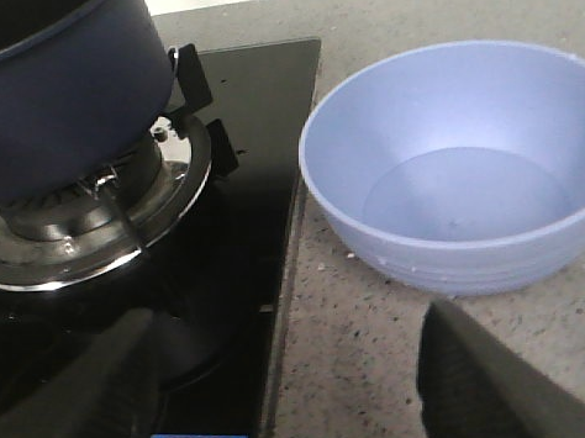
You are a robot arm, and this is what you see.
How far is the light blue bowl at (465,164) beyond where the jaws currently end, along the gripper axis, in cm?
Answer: 23.6 cm
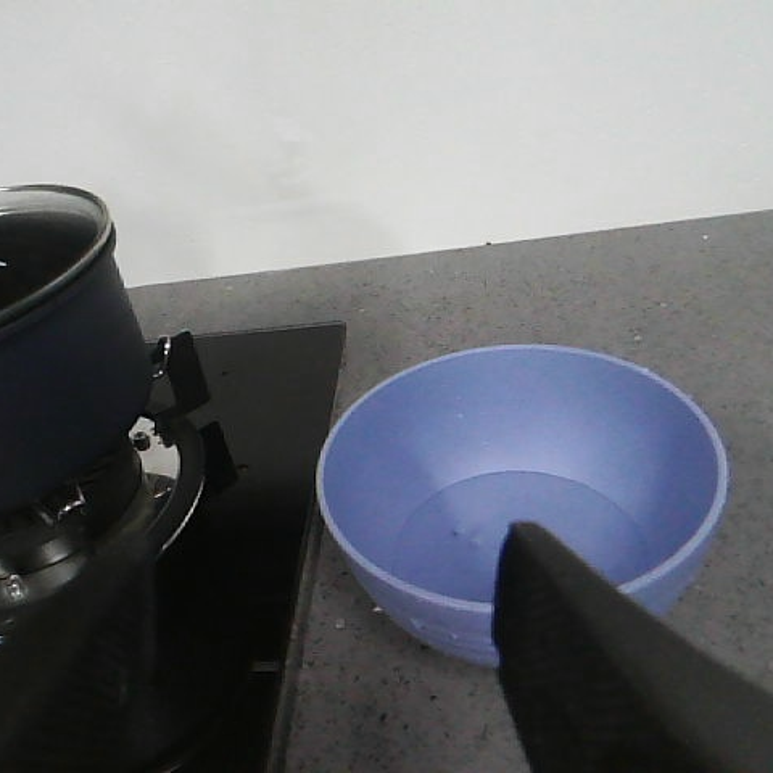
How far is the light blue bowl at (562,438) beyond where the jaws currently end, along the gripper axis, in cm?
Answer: 23.8 cm
